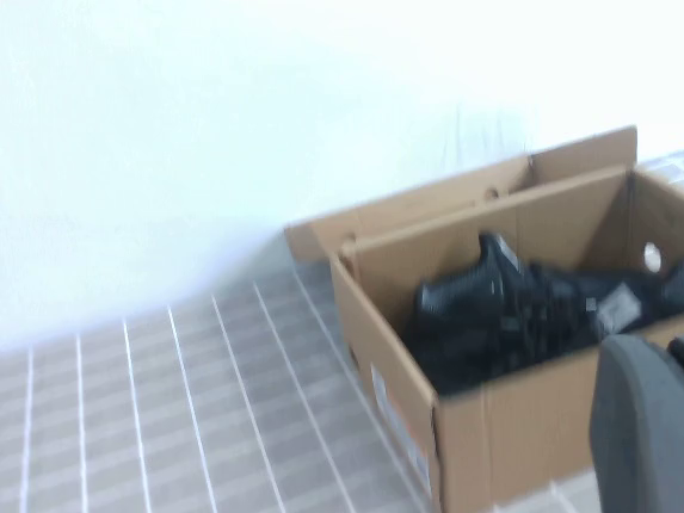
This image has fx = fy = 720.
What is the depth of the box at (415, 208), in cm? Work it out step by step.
Actual span ≈ 39.1 cm
Opposite edges: (291, 247), (636, 141)
Span in pixels = √((636 − 291)² + (247 − 141)²) = 361 px
Depth = focal length × actual span / span in pixels = 720 × 39.1 / 361 = 78.0 cm
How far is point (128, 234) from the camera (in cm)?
77.1
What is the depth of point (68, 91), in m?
0.682
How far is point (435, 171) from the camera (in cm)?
87.3
